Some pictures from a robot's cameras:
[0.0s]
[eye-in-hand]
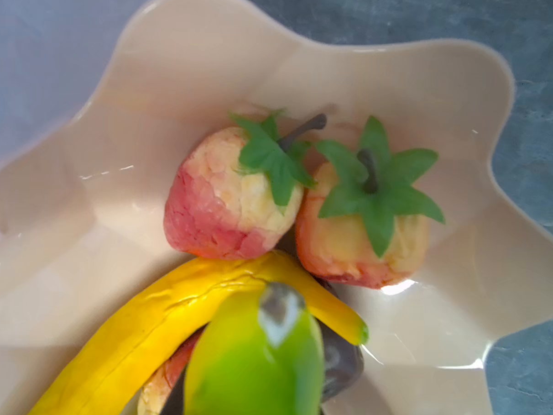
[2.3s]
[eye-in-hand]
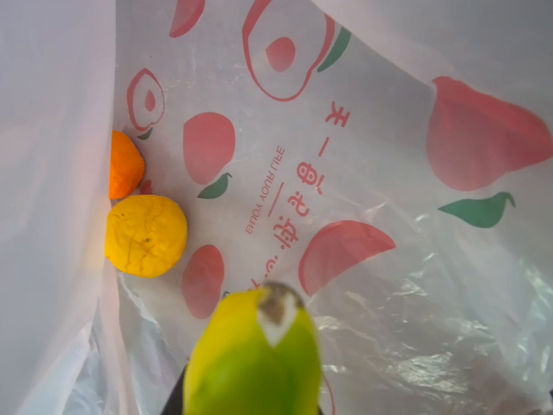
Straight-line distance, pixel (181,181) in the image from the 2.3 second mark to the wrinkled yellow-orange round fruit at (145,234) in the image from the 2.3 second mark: 5.4 centimetres.
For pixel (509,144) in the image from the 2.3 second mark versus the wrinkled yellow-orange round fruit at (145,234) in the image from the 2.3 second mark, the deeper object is the wrinkled yellow-orange round fruit at (145,234) in the image from the 2.3 second mark.
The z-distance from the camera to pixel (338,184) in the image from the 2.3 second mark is 19.7 centimetres.
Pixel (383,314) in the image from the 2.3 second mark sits 20.2 centimetres from the camera.
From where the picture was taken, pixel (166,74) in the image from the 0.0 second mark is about 10.3 centimetres away.
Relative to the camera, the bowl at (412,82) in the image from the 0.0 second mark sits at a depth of 11.6 centimetres.
